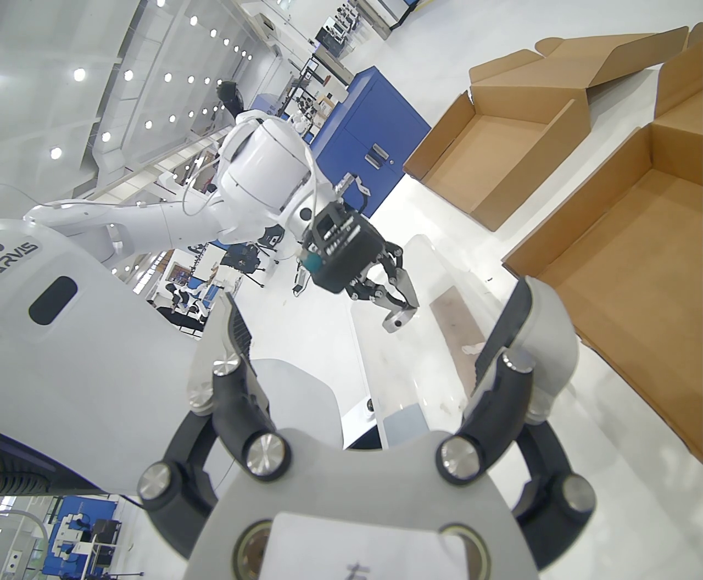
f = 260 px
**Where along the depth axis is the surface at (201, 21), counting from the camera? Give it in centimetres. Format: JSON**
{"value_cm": 473.8}

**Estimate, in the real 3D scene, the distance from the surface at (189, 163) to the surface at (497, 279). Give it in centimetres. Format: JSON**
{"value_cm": 753.8}

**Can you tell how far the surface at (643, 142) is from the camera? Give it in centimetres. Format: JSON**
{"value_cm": 27.8}

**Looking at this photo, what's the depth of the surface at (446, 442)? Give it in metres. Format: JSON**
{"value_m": 0.058}

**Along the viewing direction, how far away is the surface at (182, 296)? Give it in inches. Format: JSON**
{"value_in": 164.8}

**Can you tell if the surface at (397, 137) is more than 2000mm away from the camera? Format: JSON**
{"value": false}

